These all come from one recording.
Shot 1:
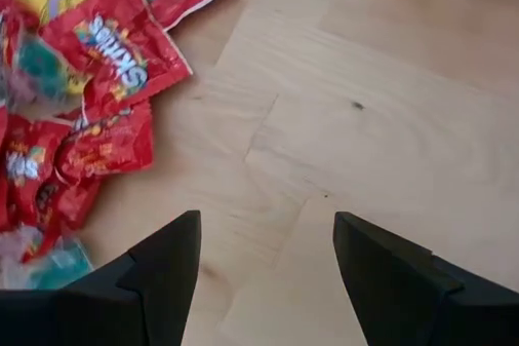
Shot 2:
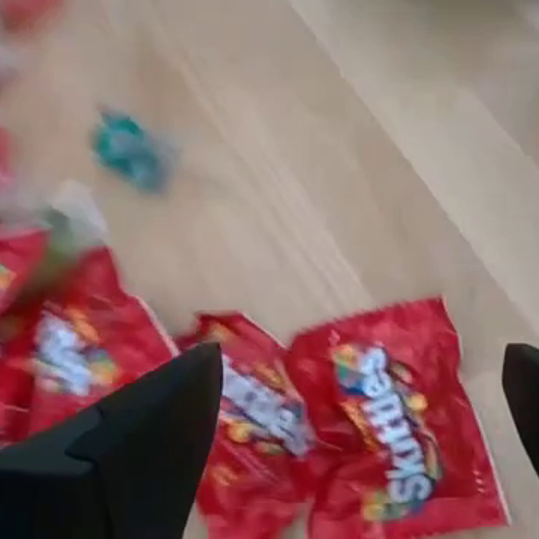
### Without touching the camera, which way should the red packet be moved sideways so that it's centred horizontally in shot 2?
Left

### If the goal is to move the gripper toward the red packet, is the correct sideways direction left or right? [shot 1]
Left

